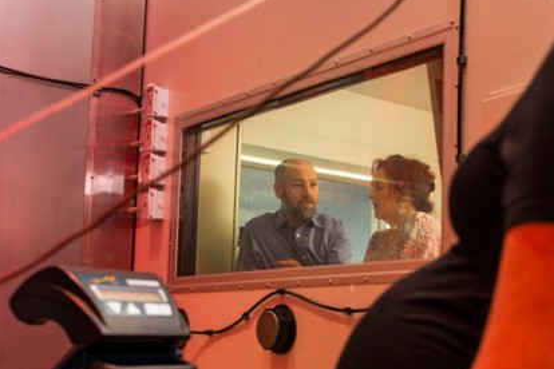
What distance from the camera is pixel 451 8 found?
7.25ft

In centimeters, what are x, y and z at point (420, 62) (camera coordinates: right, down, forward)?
(41, -35, 233)

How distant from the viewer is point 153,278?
3.65ft

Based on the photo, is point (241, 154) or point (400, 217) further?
point (241, 154)

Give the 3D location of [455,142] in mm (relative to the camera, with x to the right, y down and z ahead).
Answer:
(464, -109, 2134)

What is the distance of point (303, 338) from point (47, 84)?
1.45 metres

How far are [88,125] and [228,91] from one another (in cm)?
65

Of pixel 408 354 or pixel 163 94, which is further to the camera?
pixel 163 94

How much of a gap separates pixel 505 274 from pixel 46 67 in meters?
2.87

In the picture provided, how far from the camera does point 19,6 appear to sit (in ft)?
10.4

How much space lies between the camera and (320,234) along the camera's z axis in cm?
262

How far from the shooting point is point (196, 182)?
3.15 m

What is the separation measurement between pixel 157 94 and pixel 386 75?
1.19 metres

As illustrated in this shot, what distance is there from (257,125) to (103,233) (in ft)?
2.80

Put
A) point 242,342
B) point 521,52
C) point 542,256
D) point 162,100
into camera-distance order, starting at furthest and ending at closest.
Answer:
point 162,100, point 242,342, point 521,52, point 542,256

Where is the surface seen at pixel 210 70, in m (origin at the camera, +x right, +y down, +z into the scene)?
(-0.24, -0.43, 3.10)

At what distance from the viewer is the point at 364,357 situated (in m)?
0.78

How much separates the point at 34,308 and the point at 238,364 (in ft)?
5.83

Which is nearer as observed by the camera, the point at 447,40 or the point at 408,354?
the point at 408,354

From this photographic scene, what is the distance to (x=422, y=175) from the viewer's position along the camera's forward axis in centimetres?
230

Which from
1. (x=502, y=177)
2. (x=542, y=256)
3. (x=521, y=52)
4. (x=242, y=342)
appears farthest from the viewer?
(x=242, y=342)

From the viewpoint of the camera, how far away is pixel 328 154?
2.62 m

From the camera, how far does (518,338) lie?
1.83 feet
